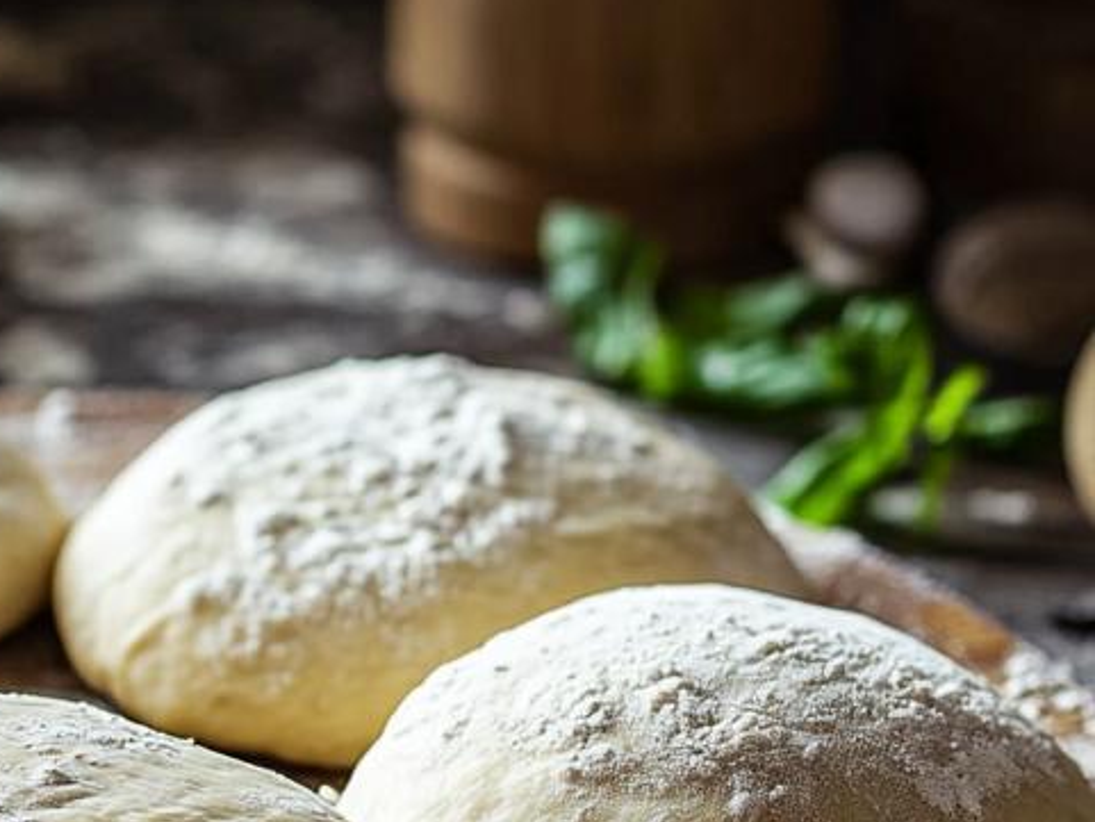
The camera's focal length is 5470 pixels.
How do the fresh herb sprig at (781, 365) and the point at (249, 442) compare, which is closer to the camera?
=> The closer one is the point at (249, 442).
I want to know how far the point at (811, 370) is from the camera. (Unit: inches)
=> Looks like 42.2 inches.
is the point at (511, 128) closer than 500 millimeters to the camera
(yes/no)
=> no
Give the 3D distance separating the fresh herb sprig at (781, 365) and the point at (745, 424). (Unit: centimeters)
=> Just about 1.8 centimeters.
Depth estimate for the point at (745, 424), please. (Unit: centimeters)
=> About 109.0 centimeters from the camera.
